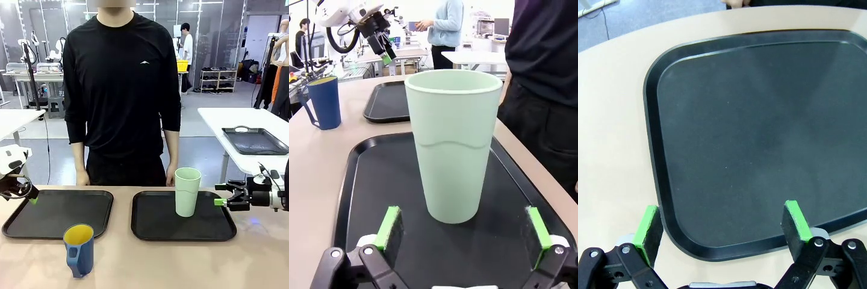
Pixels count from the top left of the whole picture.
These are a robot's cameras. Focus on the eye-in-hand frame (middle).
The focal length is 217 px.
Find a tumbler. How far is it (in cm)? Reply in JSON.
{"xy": [453, 145], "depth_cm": 18.2}
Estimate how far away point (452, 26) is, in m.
1.82
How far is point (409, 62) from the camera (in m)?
3.54
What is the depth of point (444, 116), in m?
0.17
